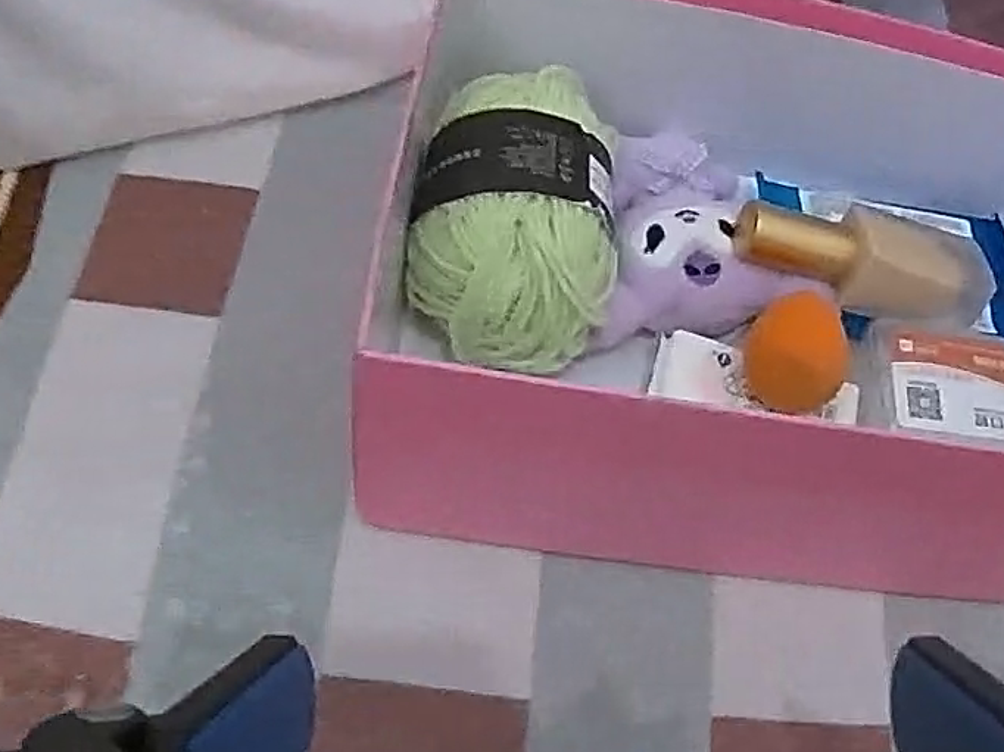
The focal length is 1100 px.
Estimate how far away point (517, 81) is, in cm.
41.0
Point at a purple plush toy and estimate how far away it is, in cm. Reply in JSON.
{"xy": [683, 275], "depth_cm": 42.1}
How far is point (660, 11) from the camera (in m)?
0.421
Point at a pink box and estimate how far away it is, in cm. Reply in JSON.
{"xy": [805, 90], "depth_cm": 44.7}
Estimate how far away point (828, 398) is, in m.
0.399
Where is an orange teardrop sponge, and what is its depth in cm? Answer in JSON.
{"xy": [798, 356], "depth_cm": 39.0}
